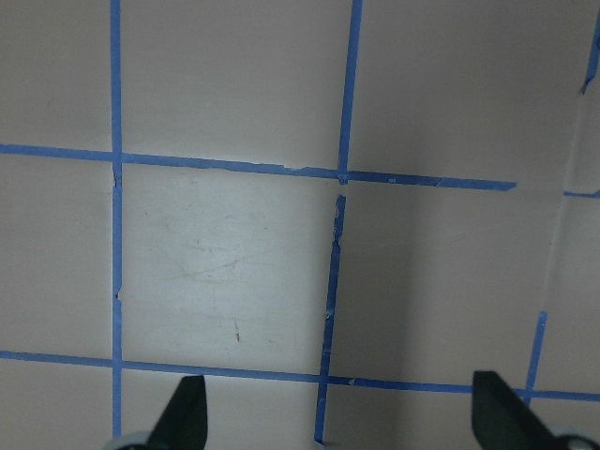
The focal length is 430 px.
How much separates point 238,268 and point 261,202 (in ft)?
0.258

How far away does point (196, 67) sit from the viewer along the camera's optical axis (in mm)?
443

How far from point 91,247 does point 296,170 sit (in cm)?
24.3

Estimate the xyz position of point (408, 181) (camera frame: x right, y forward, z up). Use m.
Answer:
(0.113, 0.465, 0.049)

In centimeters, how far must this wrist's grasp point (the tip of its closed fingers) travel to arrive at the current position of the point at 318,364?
36.2

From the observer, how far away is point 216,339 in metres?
0.502

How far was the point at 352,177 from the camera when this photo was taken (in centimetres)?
46.4

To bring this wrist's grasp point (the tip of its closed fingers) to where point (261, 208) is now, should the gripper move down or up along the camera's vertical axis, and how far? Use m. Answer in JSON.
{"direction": "up", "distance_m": 0.077}

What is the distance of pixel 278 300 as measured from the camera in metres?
0.492

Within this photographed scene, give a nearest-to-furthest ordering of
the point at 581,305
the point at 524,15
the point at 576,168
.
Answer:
1. the point at 524,15
2. the point at 576,168
3. the point at 581,305

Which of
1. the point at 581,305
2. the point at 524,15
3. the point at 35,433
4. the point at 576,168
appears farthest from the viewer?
the point at 35,433

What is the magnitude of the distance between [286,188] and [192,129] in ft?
0.380

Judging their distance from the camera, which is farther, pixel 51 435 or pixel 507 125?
pixel 51 435

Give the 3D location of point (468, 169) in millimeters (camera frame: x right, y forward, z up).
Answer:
(176, 462, 61)

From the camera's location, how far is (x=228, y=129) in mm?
455

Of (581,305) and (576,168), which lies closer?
(576,168)

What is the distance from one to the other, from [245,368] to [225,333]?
5.0cm

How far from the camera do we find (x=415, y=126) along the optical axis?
45.3 cm

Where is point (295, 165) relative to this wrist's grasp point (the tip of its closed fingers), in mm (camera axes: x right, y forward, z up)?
(-20, 302, 123)

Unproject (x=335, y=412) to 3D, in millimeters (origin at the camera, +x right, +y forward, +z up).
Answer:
(39, 519, -222)

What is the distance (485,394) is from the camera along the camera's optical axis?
0.135 metres

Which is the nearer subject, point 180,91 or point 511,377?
point 180,91

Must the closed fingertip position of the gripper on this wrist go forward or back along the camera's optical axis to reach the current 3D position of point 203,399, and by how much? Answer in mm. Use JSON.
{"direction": "back", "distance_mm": 19}

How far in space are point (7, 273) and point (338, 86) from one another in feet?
1.380

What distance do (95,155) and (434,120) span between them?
35.9 cm

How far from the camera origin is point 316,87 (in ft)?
1.464

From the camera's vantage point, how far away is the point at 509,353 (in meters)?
0.503
